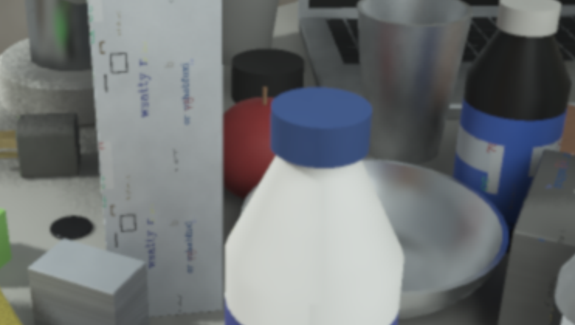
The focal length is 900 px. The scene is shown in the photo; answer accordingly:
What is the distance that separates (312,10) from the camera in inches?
32.84

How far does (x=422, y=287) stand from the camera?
1.555ft

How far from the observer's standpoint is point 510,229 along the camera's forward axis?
506 millimetres

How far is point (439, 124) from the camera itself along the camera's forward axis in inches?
23.51

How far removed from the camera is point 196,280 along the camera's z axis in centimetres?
44.3

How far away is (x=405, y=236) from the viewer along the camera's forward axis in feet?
1.681

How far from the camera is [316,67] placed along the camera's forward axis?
72.5 cm
